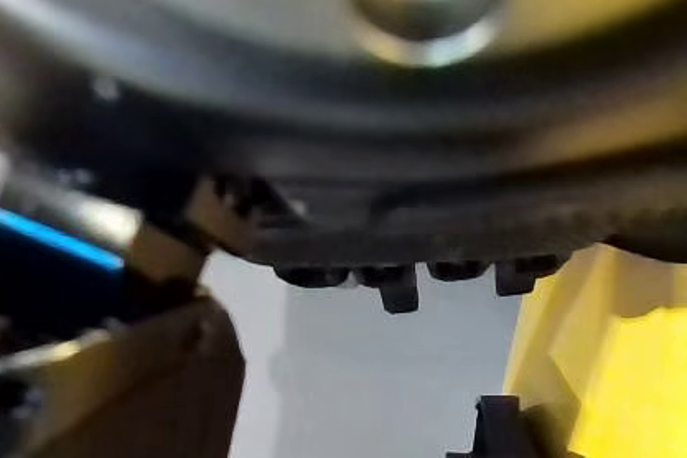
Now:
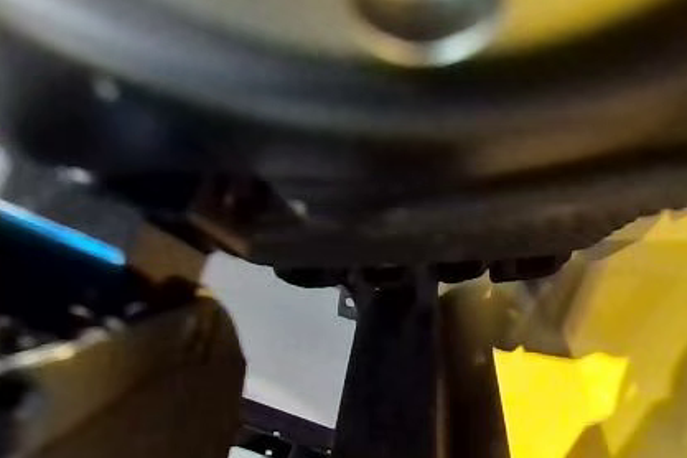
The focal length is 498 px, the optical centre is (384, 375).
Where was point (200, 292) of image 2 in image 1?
on the gripper
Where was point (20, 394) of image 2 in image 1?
on the gripper
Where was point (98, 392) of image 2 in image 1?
on the gripper
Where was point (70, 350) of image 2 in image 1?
on the gripper
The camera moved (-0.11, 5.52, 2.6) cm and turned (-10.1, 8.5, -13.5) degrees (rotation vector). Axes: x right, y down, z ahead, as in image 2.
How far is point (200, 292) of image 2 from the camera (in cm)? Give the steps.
In image 1: it moves with the camera, so can't triangulate
Depth ≈ 5.7 cm
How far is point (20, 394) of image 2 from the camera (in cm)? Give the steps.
In image 1: it moves with the camera, so can't triangulate
Depth ≈ 4.1 cm
